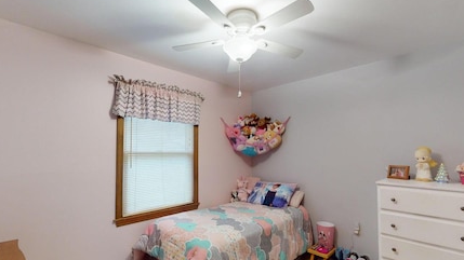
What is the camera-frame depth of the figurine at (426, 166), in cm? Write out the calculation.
Opposite edges: (425, 146), (426, 181)
Real span parallel to the image plane: about 32.5 cm
Span in pixels = sqrt((426 - 425)^2 + (181 - 146)^2) = 35 px
Focal length: about 230 px
Distance from the camera = focal length * real span / span in pixels = 230 * 32.5 / 35 = 213.6 cm
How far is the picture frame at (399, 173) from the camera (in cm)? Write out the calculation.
Opposite edges: (387, 171), (409, 172)
Real span parallel to the image plane: about 22.0 cm
Span in pixels = sqrt((409 - 387)^2 + (172 - 171)^2) = 22 px
Distance from the camera = focal length * real span / span in pixels = 230 * 22.0 / 22 = 230.0 cm
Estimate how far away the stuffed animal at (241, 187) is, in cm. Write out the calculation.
Opposite edges: (242, 176), (242, 201)
Real span parallel to the image plane: about 37.3 cm
Span in pixels = 201 - 176 = 25 px
Distance from the camera = focal length * real span / span in pixels = 230 * 37.3 / 25 = 343.2 cm
